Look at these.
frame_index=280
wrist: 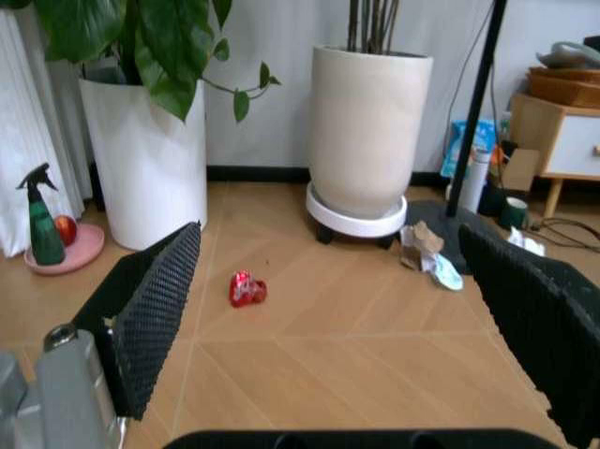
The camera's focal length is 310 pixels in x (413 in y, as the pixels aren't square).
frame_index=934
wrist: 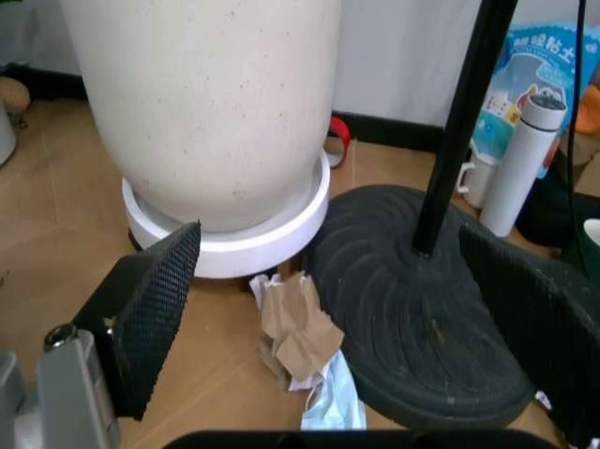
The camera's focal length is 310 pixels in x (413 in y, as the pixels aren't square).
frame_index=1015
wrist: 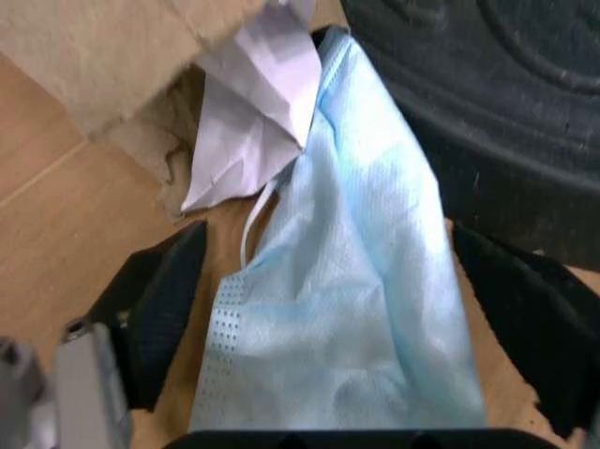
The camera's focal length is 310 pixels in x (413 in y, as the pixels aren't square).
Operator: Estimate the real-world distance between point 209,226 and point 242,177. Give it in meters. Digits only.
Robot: 0.027
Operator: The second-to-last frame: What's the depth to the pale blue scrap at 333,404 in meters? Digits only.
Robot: 0.394
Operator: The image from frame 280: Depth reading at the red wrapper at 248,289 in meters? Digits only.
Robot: 0.866
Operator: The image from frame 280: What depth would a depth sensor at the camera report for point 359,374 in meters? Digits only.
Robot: 0.725
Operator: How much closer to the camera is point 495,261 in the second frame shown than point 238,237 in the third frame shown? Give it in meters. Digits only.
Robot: 0.034
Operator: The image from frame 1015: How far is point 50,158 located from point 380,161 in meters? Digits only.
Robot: 0.168
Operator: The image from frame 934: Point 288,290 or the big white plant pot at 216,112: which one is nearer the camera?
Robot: big white plant pot at 216,112
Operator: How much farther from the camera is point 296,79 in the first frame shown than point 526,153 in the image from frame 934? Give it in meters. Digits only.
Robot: 0.814
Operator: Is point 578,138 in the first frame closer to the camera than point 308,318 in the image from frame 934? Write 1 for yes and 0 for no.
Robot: 0
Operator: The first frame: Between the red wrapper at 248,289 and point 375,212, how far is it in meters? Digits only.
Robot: 0.492
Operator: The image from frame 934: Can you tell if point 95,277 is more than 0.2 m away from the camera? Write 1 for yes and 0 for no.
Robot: 1
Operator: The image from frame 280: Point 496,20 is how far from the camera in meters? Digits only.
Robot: 0.964
